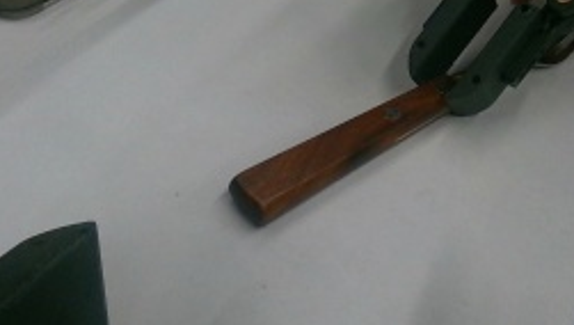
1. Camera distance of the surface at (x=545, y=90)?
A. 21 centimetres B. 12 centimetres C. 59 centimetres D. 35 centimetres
A
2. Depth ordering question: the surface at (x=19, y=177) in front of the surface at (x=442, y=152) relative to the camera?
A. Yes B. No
A
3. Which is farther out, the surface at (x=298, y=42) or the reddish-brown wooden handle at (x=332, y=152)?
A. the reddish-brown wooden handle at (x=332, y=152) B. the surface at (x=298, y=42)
B
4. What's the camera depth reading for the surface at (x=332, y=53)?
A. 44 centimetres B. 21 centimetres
B
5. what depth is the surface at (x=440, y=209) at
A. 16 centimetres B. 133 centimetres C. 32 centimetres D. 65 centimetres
A
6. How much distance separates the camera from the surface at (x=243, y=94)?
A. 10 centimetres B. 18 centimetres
B
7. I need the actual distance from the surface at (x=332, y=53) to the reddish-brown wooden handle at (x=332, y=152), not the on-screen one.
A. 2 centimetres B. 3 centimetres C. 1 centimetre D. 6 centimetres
D
